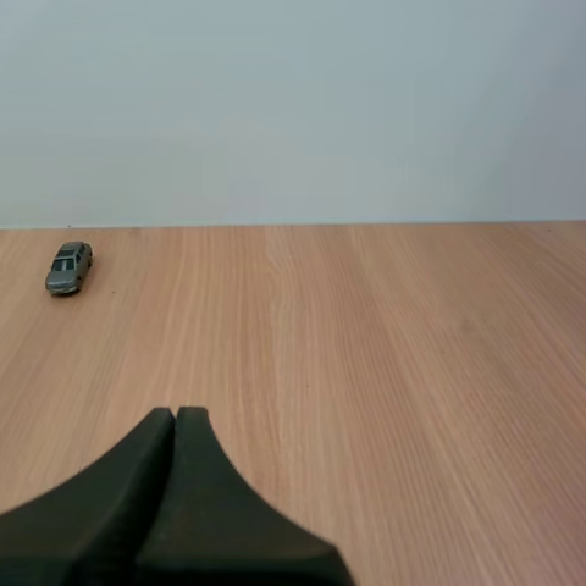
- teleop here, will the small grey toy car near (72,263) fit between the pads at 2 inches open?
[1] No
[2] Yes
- [2]
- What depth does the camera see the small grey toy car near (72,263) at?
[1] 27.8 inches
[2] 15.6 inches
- [2]
